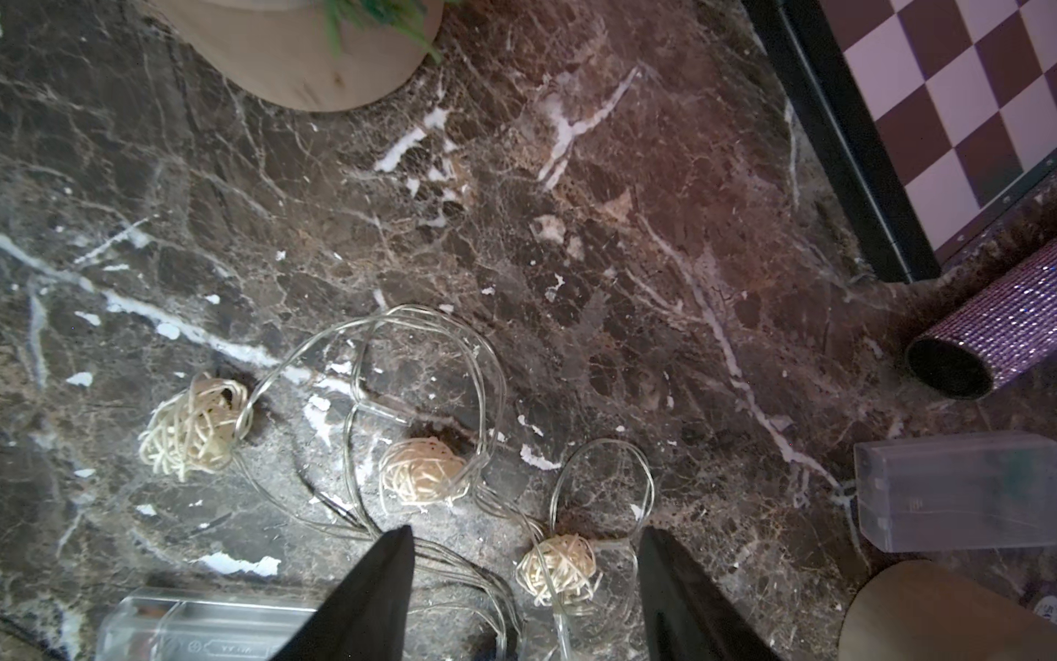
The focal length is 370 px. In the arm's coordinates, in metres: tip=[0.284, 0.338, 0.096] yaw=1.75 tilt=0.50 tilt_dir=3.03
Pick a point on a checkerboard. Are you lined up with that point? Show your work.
Checkerboard: at (952, 65)
Spot straight below the gripper: (499, 457)
Error right in the picture ≈ 0.205 m
Error up in the picture ≈ 0.173 m
Picture right, in the arm's axes = (cos(yaw), sin(yaw)) = (cos(1.75), sin(1.75)) = (-0.178, 0.984)
Picture up, in the arm's axes = (-sin(yaw), cos(yaw)) = (-0.984, -0.178)
Move = error right * picture right + error up * picture up = 0.205 * (-0.178, 0.984) + 0.173 * (-0.984, -0.178) = (-0.207, 0.171) m
New position = tip + move = (0.284, 0.338) + (-0.207, 0.171) = (0.077, 0.509) m
Distance to move = sqrt((-0.207)^2 + 0.171^2) = 0.268 m
Lined up (within 0.02 m)? 0.268 >= 0.02, so no
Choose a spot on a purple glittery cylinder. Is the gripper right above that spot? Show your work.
Purple glittery cylinder: at (948, 354)
Spot straight below the gripper: (499, 457)
Error right in the picture ≈ 0.228 m
Error up in the picture ≈ 0.048 m
Picture right, in the arm's axes = (cos(yaw), sin(yaw)) = (cos(1.75), sin(1.75)) = (-0.178, 0.984)
Picture up, in the arm's axes = (-sin(yaw), cos(yaw)) = (-0.984, -0.178)
Move = error right * picture right + error up * picture up = 0.228 * (-0.178, 0.984) + 0.048 * (-0.984, -0.178) = (-0.088, 0.216) m
New position = tip + move = (0.284, 0.338) + (-0.088, 0.216) = (0.196, 0.554) m
Distance to move = sqrt((-0.088)^2 + 0.216^2) = 0.233 m
Lined up (within 0.02 m)? 0.233 >= 0.02, so no
